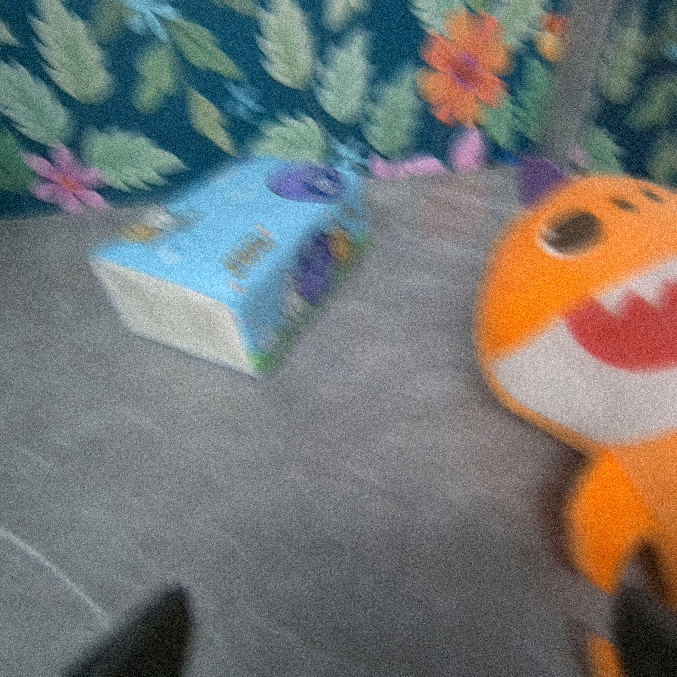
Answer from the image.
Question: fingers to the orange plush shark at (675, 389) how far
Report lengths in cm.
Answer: About 11.6 centimetres

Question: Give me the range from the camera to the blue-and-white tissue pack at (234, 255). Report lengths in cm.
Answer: About 21.9 centimetres

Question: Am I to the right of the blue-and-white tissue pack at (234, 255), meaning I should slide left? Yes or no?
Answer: Yes

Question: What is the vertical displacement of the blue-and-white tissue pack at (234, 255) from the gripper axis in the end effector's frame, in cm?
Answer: Up: 3.4 centimetres

